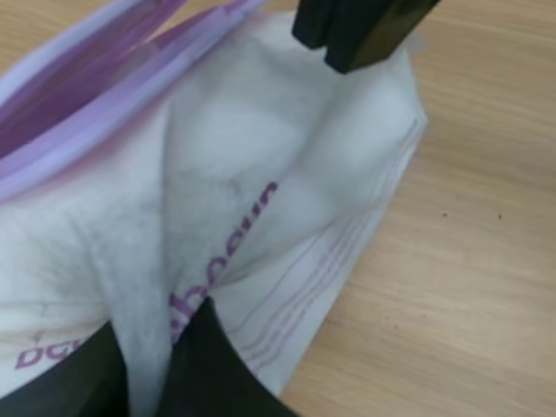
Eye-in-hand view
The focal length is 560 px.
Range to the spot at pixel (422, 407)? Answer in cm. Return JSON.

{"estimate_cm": 22.0}

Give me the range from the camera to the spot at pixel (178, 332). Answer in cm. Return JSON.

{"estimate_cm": 10.3}

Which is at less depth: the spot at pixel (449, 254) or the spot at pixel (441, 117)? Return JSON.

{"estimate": "spot at pixel (449, 254)"}

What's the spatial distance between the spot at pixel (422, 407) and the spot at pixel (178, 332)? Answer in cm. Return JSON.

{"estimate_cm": 14.8}

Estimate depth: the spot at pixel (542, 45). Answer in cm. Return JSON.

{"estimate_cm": 32.6}

